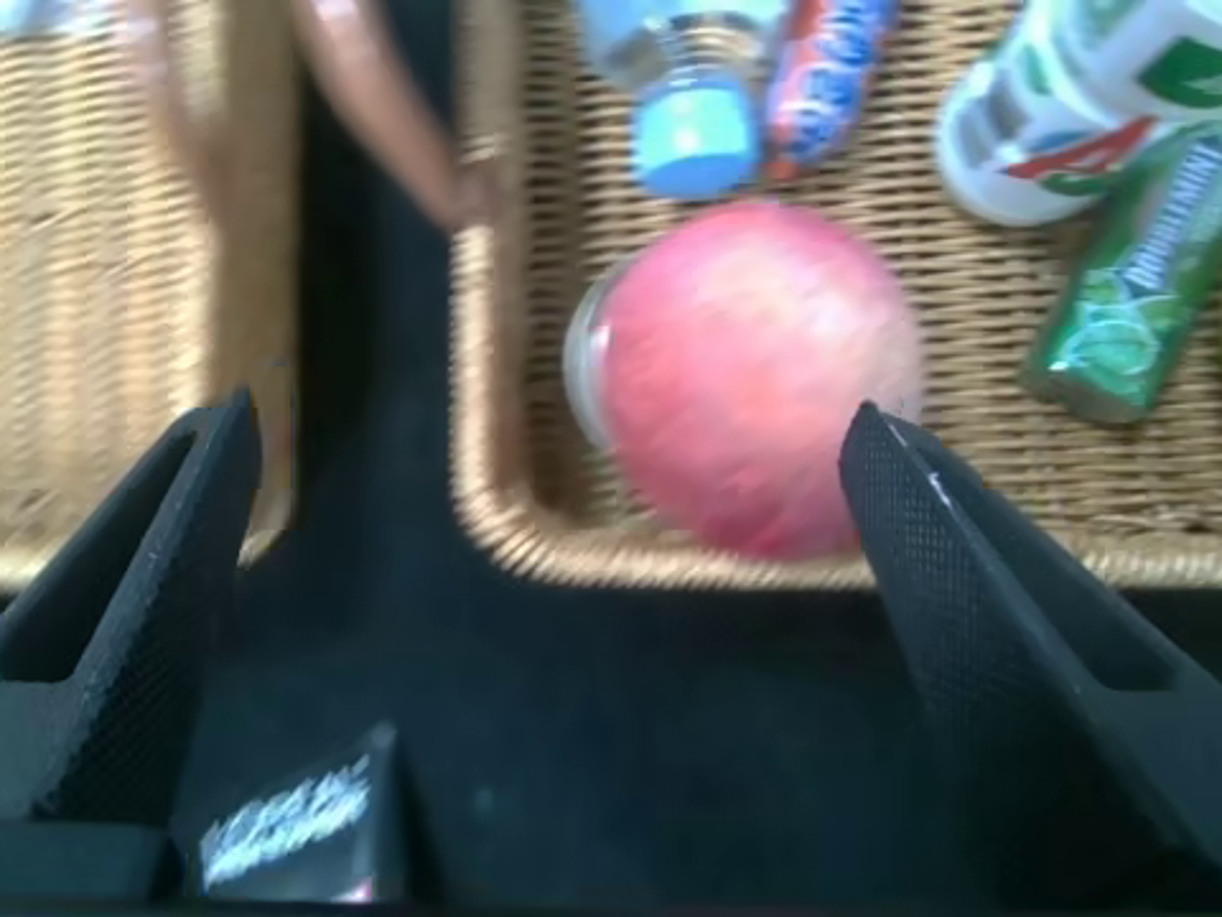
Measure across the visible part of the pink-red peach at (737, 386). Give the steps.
Physical size ≈ 6.9 cm
Edge pixels: (671, 527), (818, 216)
Apparent size = √((818 − 671)² + (527 − 216)²) = 344 px
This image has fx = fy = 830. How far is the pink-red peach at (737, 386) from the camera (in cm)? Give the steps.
Distance from the camera = focal length × physical size ÷ apparent size = 830 × 6.9 ÷ 344 = 16.6 cm
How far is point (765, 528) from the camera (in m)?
0.16
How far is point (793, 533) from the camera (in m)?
0.17
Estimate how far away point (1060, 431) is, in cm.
23.7
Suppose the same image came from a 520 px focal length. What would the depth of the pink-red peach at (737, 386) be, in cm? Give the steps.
Distance from the camera = focal length × physical size ÷ apparent size = 520 × 6.9 ÷ 344 = 10.4 cm
